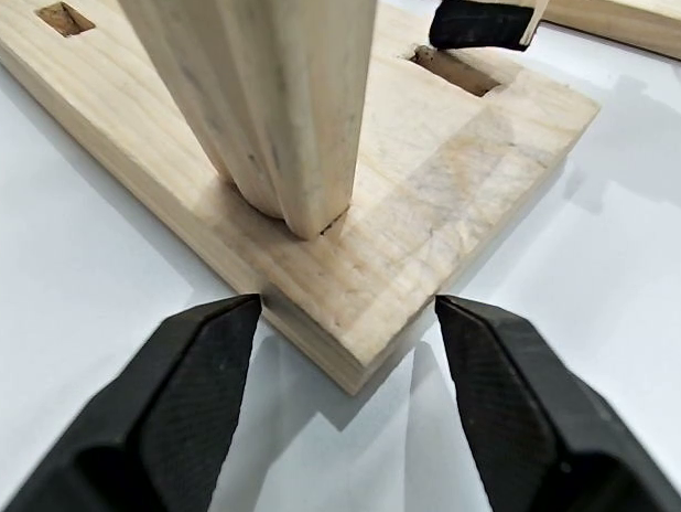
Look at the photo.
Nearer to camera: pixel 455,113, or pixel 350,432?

pixel 350,432

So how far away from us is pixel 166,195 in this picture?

4.1 inches

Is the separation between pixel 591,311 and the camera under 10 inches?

yep

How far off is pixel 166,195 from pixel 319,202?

2.1 inches

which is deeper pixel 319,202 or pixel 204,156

pixel 204,156

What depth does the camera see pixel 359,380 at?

3.2 inches

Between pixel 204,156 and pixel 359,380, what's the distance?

3.2 inches

